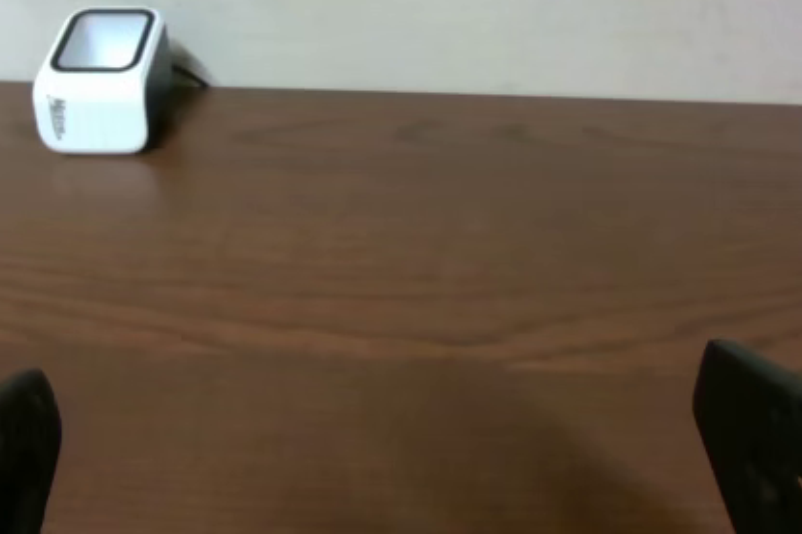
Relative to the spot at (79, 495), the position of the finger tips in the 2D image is higher.
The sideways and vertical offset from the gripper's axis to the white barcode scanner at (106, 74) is 20 centimeters to the left and 5 centimeters down.
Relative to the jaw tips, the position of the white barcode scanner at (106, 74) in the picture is higher.
